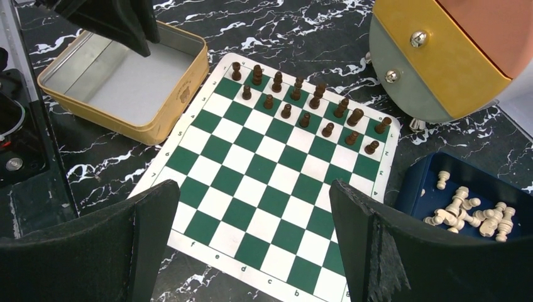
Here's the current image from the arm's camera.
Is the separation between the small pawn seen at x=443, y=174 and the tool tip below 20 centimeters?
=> no
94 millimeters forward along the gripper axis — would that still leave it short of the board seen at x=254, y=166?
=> yes
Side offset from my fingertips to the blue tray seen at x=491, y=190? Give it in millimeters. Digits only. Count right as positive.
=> 342
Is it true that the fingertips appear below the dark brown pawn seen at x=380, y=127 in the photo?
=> yes
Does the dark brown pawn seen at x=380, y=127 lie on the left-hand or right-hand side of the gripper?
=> right
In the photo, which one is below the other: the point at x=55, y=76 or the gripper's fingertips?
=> the gripper's fingertips
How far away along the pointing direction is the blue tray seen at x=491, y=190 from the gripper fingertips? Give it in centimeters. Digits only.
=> 12.8
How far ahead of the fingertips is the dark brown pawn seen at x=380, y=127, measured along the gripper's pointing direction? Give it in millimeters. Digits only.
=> 234
